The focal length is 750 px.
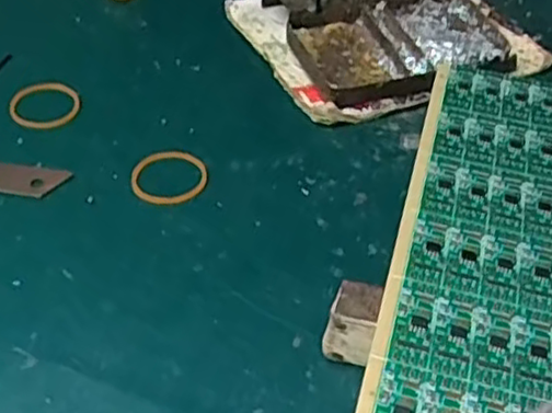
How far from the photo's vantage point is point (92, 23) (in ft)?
1.382

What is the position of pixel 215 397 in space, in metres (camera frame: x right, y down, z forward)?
(-0.021, 0.066, 0.260)

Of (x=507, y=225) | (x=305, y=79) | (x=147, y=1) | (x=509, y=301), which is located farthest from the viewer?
(x=147, y=1)

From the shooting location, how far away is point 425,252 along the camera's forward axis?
0.246 m

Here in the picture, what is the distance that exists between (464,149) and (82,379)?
165mm

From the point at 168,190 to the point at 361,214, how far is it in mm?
86

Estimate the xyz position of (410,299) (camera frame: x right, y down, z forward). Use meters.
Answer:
(0.042, 0.029, 0.231)

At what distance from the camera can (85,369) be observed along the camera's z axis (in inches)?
10.42

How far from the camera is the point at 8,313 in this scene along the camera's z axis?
0.921ft

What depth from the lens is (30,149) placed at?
1.126 feet

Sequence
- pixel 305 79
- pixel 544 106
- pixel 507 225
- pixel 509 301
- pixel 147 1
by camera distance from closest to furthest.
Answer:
1. pixel 509 301
2. pixel 507 225
3. pixel 544 106
4. pixel 305 79
5. pixel 147 1

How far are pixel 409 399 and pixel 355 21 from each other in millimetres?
263

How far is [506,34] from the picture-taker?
1.391 feet

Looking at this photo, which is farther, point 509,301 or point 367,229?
point 367,229

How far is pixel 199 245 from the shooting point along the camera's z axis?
0.309 metres

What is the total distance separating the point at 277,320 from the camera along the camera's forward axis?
0.932ft

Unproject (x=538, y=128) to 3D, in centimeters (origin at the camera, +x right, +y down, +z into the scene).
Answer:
(10.5, -3.1, 29.8)

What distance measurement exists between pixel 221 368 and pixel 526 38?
10.70 inches

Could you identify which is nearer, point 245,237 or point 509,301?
point 509,301

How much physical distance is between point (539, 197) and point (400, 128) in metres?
0.114

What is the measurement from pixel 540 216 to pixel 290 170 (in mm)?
122

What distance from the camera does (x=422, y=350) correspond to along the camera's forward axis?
218mm
